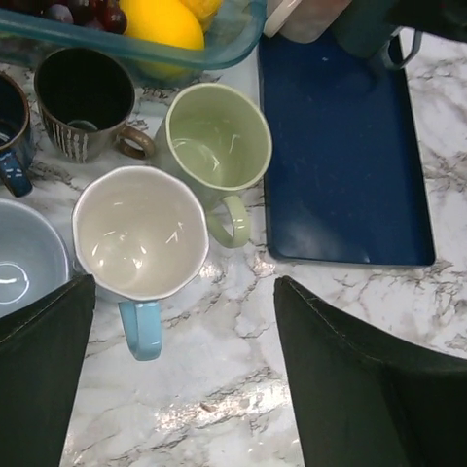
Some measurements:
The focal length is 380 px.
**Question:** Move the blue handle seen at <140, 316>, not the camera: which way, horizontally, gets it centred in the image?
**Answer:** right

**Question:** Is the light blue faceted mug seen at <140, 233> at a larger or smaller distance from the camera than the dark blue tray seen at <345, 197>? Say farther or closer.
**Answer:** closer

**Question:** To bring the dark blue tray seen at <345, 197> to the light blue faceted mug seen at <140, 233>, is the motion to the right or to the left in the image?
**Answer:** left

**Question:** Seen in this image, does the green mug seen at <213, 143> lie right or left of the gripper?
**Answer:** right

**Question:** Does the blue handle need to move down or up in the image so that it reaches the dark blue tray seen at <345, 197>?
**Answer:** up

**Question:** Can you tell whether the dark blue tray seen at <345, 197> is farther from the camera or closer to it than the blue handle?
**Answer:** farther

